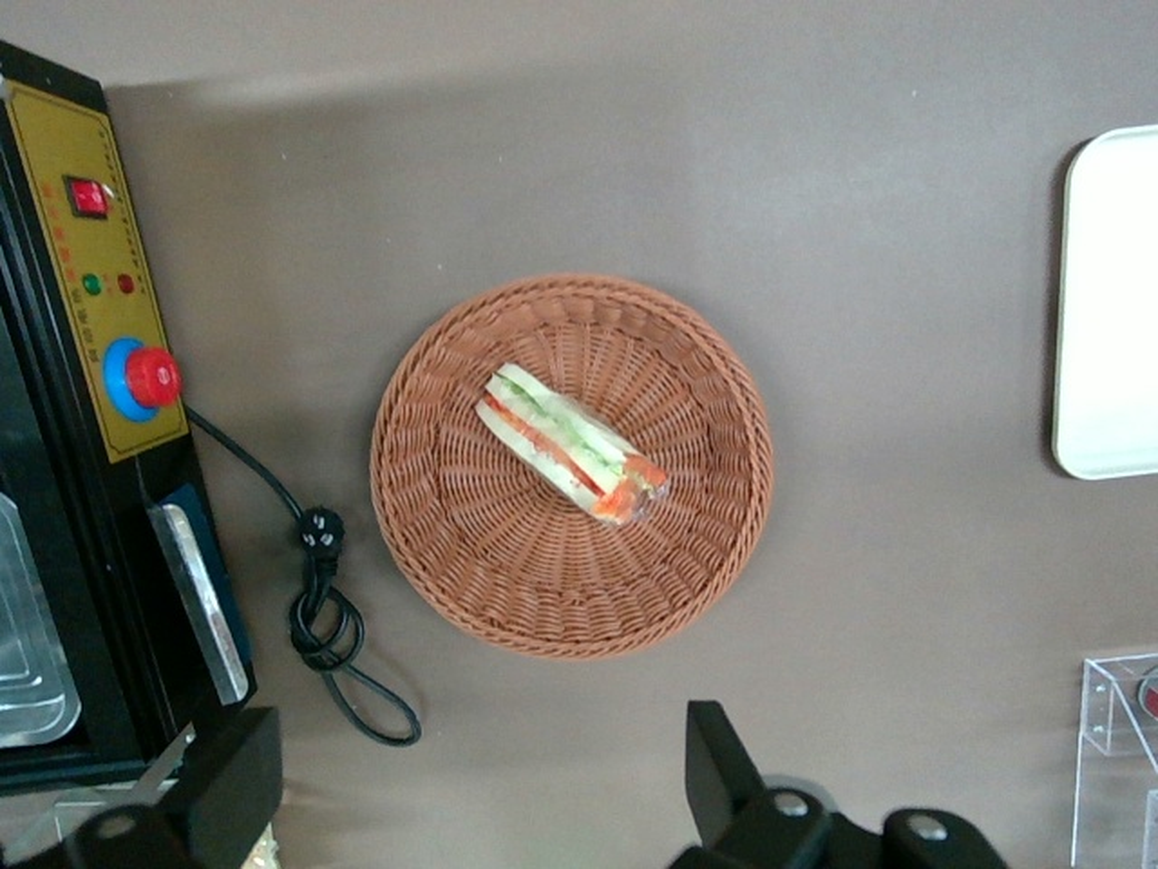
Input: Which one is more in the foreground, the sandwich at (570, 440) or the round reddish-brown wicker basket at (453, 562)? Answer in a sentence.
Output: Comparing the sandwich at (570, 440) and the round reddish-brown wicker basket at (453, 562), the smaller distance from the camera belongs to the sandwich.
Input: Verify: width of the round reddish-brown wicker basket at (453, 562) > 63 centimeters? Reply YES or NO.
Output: NO
